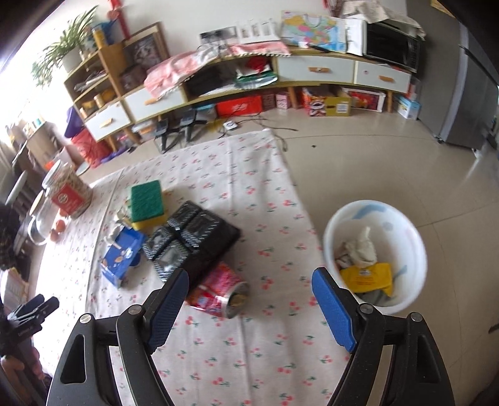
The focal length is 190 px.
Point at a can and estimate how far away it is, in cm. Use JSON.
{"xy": [218, 292], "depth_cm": 18.7}
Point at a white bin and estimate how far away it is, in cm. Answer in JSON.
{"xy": [374, 253], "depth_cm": 29.1}
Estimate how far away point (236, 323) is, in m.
0.20
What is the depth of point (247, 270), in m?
0.24
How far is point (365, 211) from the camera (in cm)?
29.0
